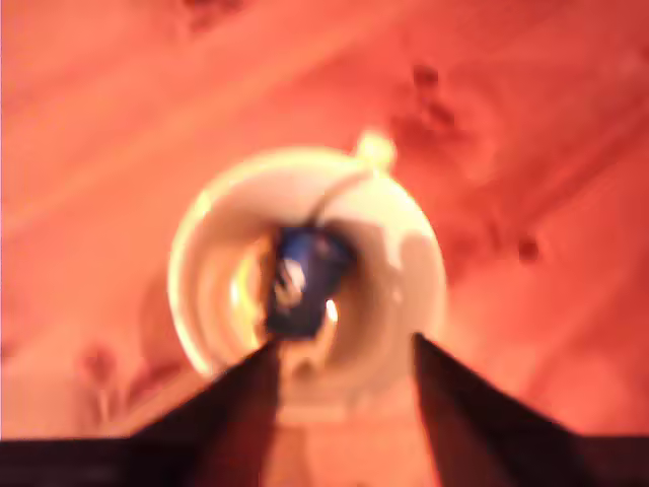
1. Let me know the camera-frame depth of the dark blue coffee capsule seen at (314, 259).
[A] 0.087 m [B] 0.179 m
B
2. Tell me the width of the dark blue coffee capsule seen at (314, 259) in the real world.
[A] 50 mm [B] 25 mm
B
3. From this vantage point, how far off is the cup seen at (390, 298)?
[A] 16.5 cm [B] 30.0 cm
A
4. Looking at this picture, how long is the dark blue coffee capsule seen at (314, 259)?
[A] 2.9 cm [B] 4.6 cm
B
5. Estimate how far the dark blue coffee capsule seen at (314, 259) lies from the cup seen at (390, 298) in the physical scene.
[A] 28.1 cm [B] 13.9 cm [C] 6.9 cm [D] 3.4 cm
D
